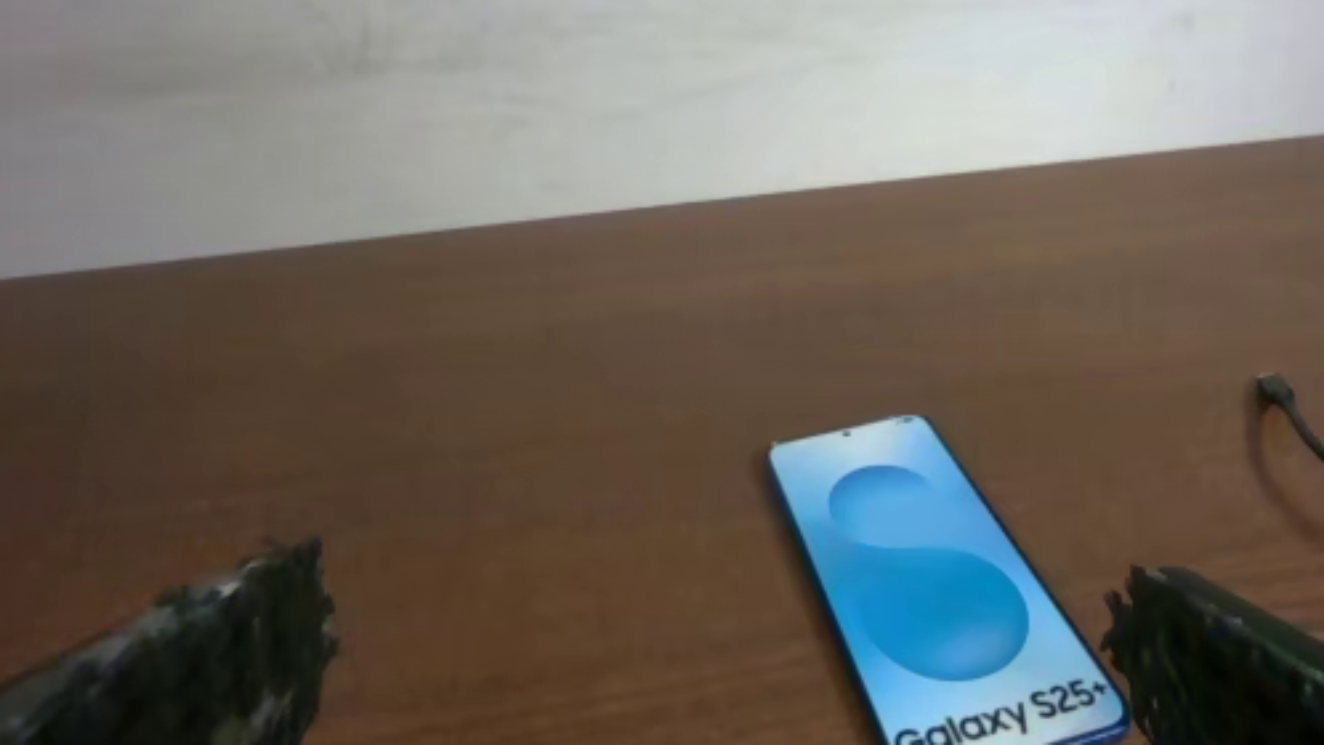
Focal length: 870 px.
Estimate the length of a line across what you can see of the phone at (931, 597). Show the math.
Actual size ≈ 7.4 cm
Edges: (841, 636), (1025, 558)
Size in pixels = √((1025 − 841)² + (636 − 558)²) = 200 px
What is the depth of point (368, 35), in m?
0.546
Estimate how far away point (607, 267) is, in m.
0.551
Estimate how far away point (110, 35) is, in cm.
52.6
